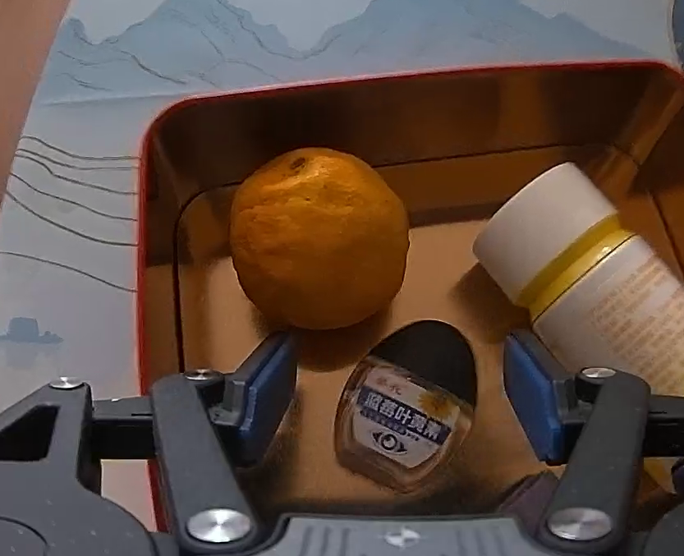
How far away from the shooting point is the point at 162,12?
271 millimetres

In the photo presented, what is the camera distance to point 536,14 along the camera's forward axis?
274 millimetres

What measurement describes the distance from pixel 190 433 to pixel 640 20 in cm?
30.4

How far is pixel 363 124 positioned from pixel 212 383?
0.356ft

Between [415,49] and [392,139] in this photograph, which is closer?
[392,139]

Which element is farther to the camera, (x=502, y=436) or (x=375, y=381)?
(x=502, y=436)

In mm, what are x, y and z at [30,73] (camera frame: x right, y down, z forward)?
(-722, -439, 1224)

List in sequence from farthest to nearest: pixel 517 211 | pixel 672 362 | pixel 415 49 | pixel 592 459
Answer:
pixel 415 49, pixel 517 211, pixel 672 362, pixel 592 459

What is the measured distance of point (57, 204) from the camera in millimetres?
230

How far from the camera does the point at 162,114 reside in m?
0.169

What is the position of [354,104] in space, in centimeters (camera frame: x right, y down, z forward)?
(0.3, -5.3, 18.4)

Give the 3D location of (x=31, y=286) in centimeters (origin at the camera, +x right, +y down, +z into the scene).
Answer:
(-12.0, 0.6, 21.6)

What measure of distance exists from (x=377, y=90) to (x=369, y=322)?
3.06 inches

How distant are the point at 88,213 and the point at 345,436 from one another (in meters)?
0.134

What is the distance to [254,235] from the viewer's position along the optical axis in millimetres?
167

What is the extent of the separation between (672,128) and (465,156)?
0.078 meters

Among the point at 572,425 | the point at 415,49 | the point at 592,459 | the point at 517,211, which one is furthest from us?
the point at 415,49

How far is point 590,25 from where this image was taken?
0.273m

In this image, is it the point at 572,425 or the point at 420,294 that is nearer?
the point at 572,425

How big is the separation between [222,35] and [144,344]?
173mm

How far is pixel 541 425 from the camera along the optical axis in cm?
10.9

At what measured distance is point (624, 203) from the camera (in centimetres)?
22.6

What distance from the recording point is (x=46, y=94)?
25.1 cm
